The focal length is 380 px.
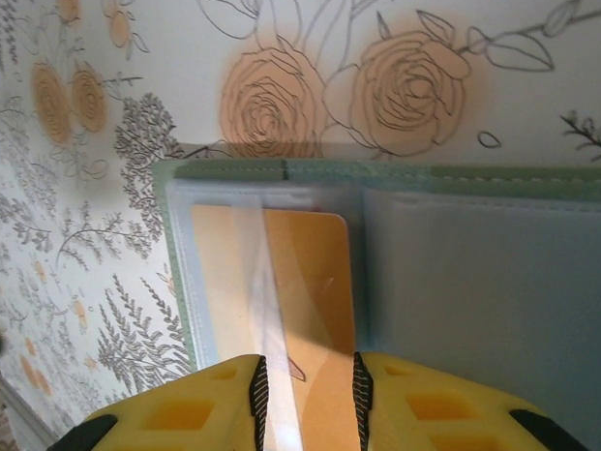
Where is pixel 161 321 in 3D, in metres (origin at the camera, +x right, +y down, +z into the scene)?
(-0.067, 0.046, 0.182)

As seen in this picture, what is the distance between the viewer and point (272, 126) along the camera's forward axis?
4.25 inches

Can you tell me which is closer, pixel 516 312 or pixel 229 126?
pixel 516 312

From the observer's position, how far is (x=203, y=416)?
0.070m

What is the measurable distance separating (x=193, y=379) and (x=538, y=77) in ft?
0.287

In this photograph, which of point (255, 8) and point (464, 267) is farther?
point (255, 8)

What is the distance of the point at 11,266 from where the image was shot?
1.059 ft

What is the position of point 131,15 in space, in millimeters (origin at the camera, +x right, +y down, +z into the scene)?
(-60, -74, 133)

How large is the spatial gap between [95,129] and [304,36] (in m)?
0.121

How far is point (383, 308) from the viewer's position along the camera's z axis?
0.278ft

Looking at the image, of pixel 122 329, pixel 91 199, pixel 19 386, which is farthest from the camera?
pixel 19 386

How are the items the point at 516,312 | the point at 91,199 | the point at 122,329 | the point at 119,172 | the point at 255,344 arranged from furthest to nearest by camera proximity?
1. the point at 122,329
2. the point at 91,199
3. the point at 119,172
4. the point at 255,344
5. the point at 516,312

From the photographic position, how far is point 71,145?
0.621 feet

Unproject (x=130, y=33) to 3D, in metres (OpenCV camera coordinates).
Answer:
(-0.062, -0.070, 0.136)

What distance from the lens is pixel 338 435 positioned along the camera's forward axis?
4.13 inches

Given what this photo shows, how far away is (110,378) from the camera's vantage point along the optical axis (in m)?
0.247

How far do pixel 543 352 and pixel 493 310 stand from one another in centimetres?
1.1

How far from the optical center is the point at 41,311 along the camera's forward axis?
30.4 cm

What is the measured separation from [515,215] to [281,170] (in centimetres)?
6.2

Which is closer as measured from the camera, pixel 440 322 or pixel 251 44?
pixel 440 322

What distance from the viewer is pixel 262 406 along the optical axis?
0.282ft

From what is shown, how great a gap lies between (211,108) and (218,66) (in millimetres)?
13

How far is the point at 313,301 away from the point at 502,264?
0.045 metres
